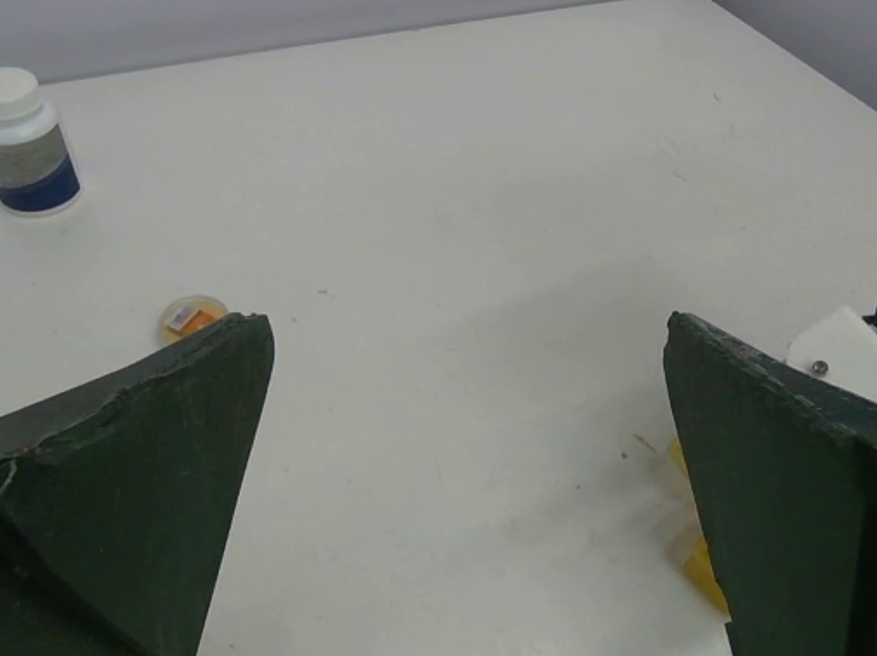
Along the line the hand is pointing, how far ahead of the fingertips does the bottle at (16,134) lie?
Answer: That'd be 22.6 cm.
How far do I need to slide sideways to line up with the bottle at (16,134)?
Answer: Estimate: 27.2 cm to the left.
